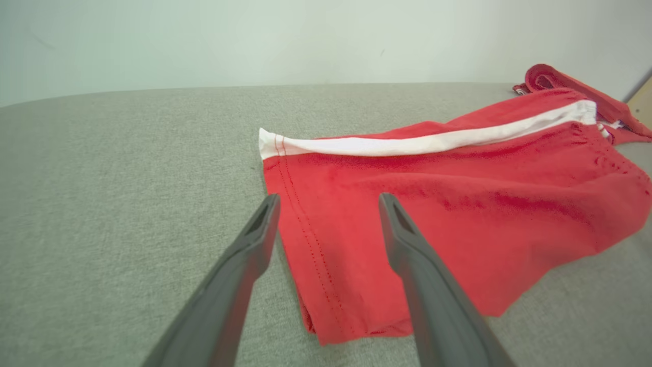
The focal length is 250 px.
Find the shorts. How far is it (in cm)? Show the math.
Pixel: (433, 204)
Edge pixels: (449, 121), (495, 316)
Apparent size = √((495 - 449)² + (316 - 121)²) = 200 px
Real size ≈ 14.6 cm
Depth = focal length · real size / apparent size = 250 · 14.6 / 200 = 18.2 cm
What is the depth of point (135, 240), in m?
0.14
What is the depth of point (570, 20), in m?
0.59
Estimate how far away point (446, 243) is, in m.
0.16
